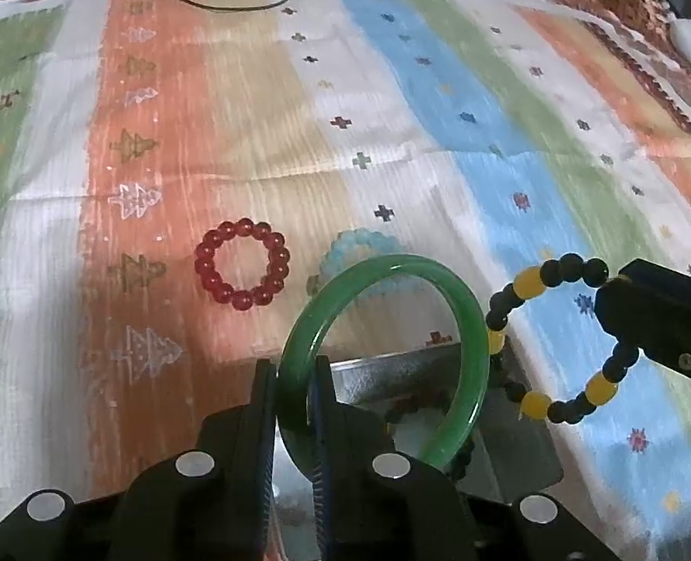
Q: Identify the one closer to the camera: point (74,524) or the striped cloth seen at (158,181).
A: point (74,524)
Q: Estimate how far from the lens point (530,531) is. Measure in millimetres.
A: 65mm
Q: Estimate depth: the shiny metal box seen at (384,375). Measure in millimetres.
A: 243mm
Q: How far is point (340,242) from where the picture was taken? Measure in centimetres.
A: 34.9cm
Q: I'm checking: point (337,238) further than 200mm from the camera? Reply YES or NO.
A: YES
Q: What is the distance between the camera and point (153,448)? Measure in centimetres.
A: 23.2cm
